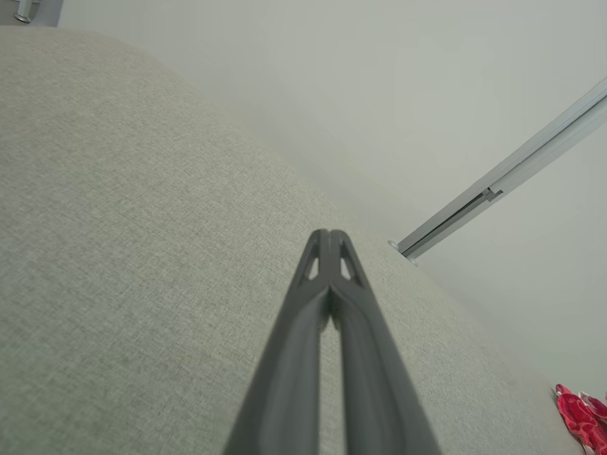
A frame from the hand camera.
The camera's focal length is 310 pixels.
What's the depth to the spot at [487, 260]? 28 in.
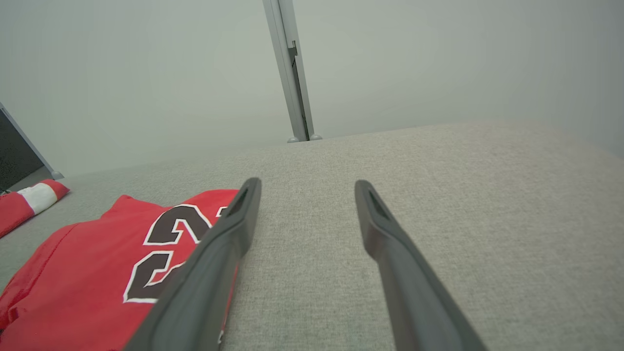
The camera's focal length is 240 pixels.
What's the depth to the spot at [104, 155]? 33 in.
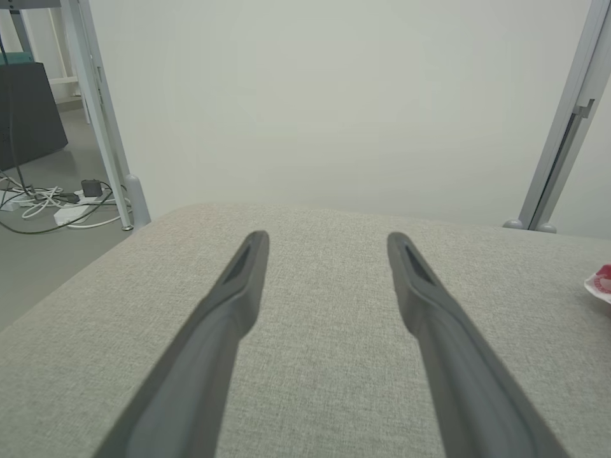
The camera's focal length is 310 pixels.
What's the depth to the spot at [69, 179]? 59 in.
